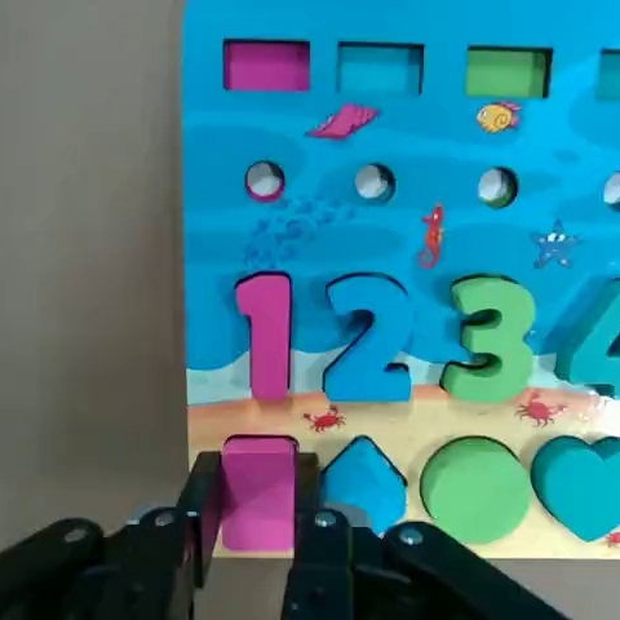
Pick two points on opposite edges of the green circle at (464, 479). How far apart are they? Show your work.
Real size ≈ 3.6 cm
Endpoints: (437, 452), (513, 528)
Size in pixels = sqrt((513 - 437)^2 + (528 - 452)^2) = 107 px
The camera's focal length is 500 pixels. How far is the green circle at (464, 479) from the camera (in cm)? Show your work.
Depth = focal length * real size / size in pixels = 500 * 3.6 / 107 = 16.8 cm
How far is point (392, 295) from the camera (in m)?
0.15
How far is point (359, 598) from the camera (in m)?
0.10
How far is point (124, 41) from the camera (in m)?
0.14
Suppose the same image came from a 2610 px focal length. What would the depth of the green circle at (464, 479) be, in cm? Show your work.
Depth = focal length * real size / size in pixels = 2610 * 3.6 / 107 = 87.8 cm
